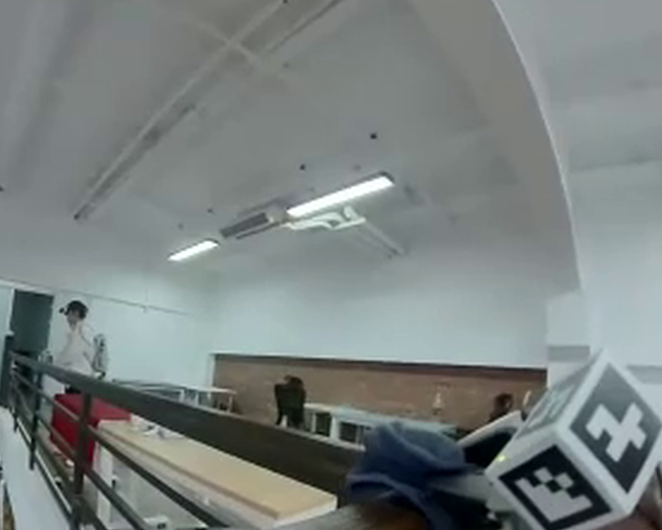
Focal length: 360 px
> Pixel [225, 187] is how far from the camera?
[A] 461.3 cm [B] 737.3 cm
A
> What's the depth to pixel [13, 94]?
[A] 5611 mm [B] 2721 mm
B
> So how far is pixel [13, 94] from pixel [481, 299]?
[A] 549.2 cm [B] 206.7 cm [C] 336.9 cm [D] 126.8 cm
A
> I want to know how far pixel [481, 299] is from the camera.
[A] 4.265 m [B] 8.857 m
A
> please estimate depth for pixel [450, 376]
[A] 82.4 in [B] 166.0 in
B
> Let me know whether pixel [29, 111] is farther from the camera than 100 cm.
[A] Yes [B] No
A
